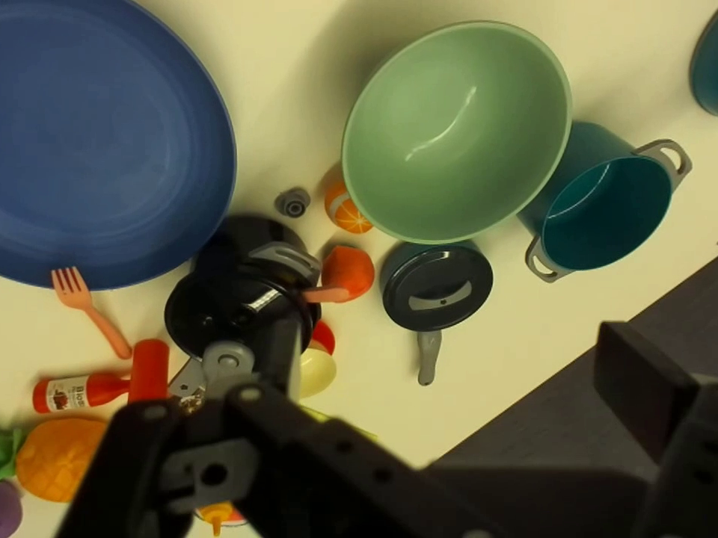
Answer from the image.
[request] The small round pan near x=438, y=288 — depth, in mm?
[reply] 546 mm
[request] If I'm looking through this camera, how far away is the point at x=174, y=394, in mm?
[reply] 515 mm
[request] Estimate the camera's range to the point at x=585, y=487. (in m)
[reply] 0.093 m
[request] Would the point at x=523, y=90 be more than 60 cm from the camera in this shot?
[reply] no
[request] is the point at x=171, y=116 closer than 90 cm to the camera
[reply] yes
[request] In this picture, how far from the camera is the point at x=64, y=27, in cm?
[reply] 36.1 cm
